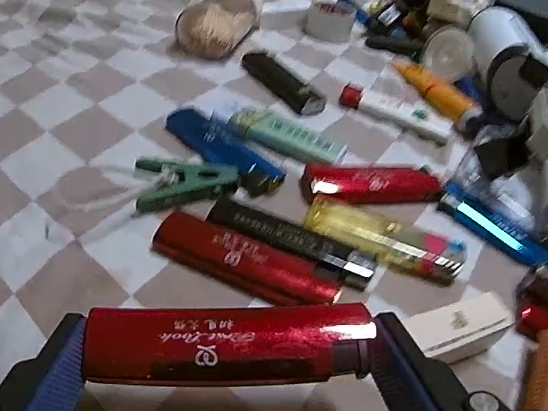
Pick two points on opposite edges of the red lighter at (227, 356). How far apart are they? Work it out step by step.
True size ≈ 2.1 cm
Edges: (226, 308), (228, 387)
Apparent size = √((228 − 226)² + (387 − 308)²) = 79 px
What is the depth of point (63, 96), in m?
0.254
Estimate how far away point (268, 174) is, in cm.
21.0
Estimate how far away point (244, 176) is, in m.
0.208
